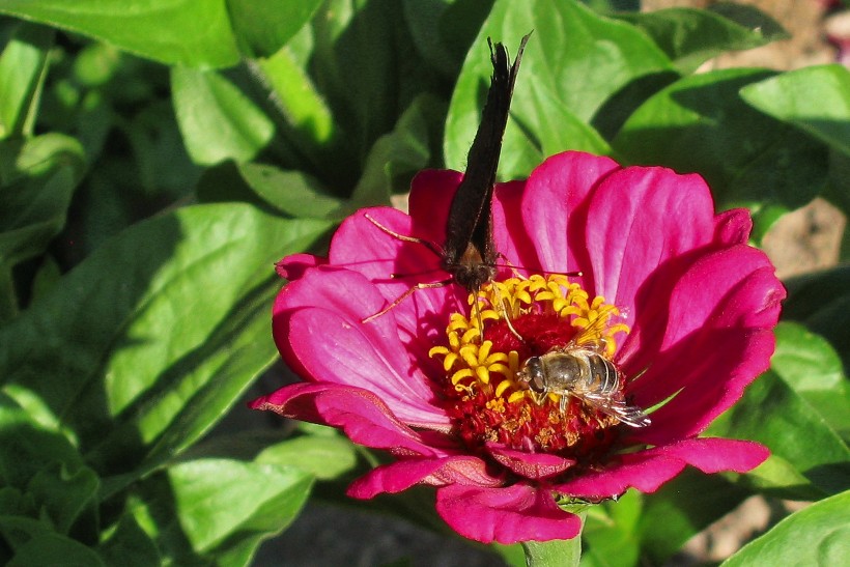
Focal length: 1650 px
From the look of it, the butterfly located at (473, 191) is 179 mm from the camera.
Point (284, 151) sits deeper in the scene than point (656, 202), by 70 mm.
The pink zinnia flower is at a depth of 199 mm.
Measured from the camera, the hoverfly is 189 mm away.
The estimated depth of point (711, 295) from the camera is 186 mm.
The z-distance from the camera to point (304, 334) is 182 mm.
A string stretched from the hoverfly located at (581, 379) to point (304, 334) would measure 32 mm.
